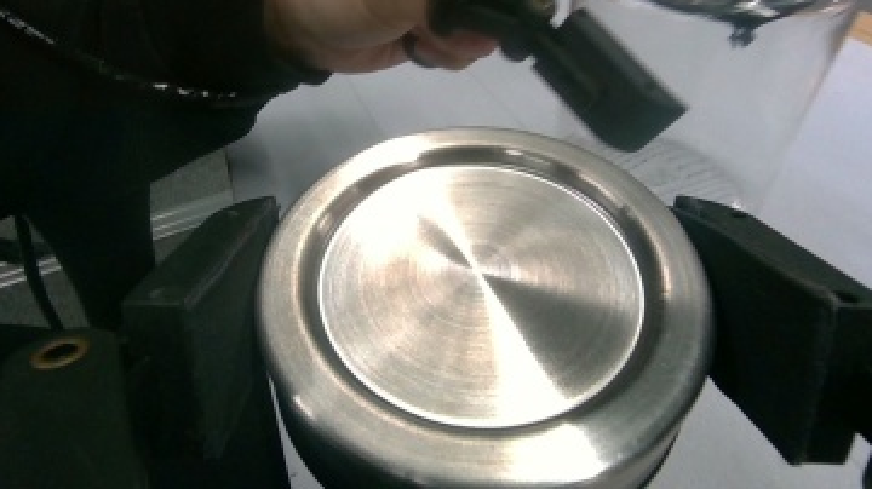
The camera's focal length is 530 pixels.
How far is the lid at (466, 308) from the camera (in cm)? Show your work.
Real span ≈ 6.5 cm
Edges: (260, 308), (710, 308)
Span in the image = 710 - 260 = 450 px
Depth = focal length * real span / span in the image = 530 * 6.5 / 450 = 7.7 cm
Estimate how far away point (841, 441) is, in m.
0.07
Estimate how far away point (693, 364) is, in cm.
7.0
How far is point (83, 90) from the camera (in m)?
0.26
